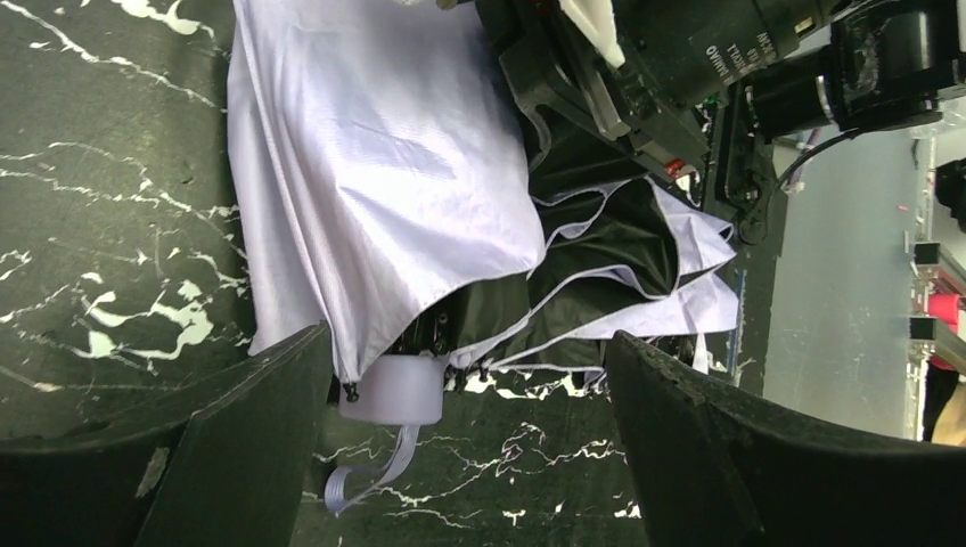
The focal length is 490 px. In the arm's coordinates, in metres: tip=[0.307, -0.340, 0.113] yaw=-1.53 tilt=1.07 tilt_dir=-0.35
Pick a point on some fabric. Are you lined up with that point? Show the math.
Fabric: pixel (377, 154)
Where the gripper would land, going straight down: (403, 331)
Gap right in the picture ≈ -0.021 m
Gap up in the picture ≈ 0.058 m
Picture right, in the arm's axes = (cos(yaw), sin(yaw)) = (cos(-1.53), sin(-1.53)) = (0.041, -0.999)
Picture up, in the arm's axes = (-sin(yaw), cos(yaw)) = (0.999, 0.041)
Move = gap right × picture right + gap up × picture up = -0.021 × (0.041, -0.999) + 0.058 × (0.999, 0.041) = (0.057, 0.023) m
New position = tip + move = (0.307, -0.340) + (0.057, 0.023) = (0.364, -0.317) m
Length of the move = √(0.057² + 0.023²) = 0.061 m
Lined up (within 0.02 m)? 0.061 ≥ 0.02, so no
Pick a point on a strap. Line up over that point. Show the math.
Strap: pixel (336, 507)
Where the gripper would land, going straight down: (403, 331)
Gap right in the picture ≈ -0.006 m
Gap up in the picture ≈ -0.081 m
Picture right, in the arm's axes = (cos(yaw), sin(yaw)) = (cos(-1.53), sin(-1.53)) = (0.041, -0.999)
Picture up, in the arm's axes = (-sin(yaw), cos(yaw)) = (0.999, 0.041)
Move = gap right × picture right + gap up × picture up = -0.006 × (0.041, -0.999) + (-0.081) × (0.999, 0.041) = (-0.081, 0.003) m
New position = tip + move = (0.307, -0.340) + (-0.081, 0.003) = (0.226, -0.337) m
Length of the move = √((-0.081)² + 0.003²) = 0.081 m
Lined up before moving (within 0.02 m)? 0.081 ≥ 0.02, so no
